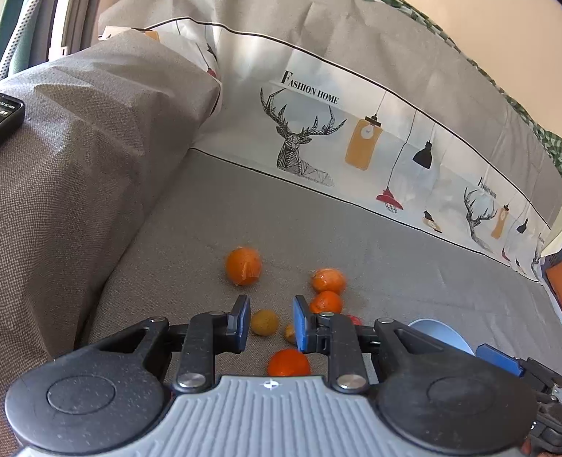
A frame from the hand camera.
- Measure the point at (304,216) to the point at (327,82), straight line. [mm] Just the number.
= 302
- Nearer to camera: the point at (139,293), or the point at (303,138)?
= point at (139,293)
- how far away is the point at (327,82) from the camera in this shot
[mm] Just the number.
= 502
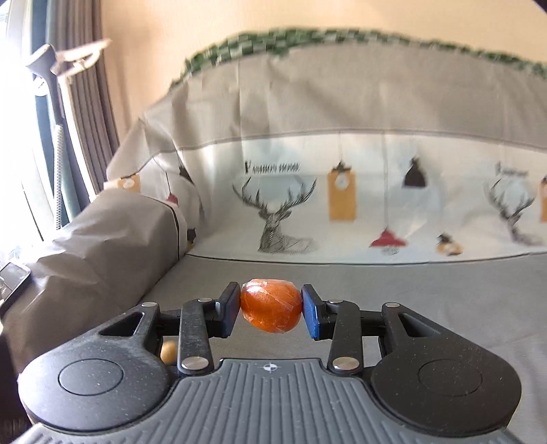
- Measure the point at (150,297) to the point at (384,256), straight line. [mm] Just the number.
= 448
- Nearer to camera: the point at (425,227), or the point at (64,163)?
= point at (425,227)
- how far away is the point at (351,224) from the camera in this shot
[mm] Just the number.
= 537
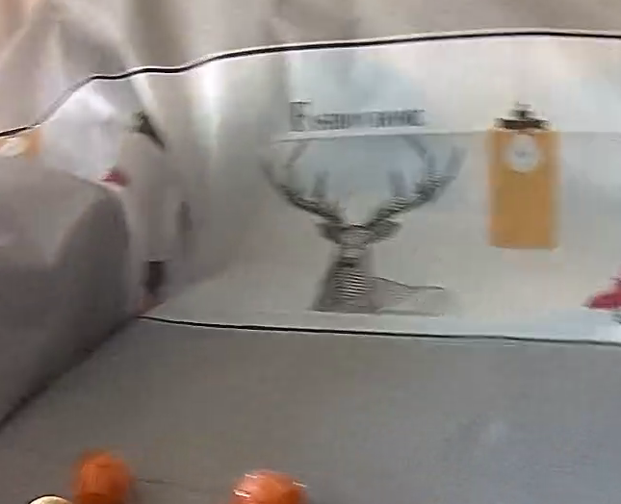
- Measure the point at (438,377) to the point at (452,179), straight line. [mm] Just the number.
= 215
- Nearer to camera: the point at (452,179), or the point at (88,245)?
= point at (88,245)
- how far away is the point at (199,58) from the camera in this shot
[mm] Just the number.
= 708
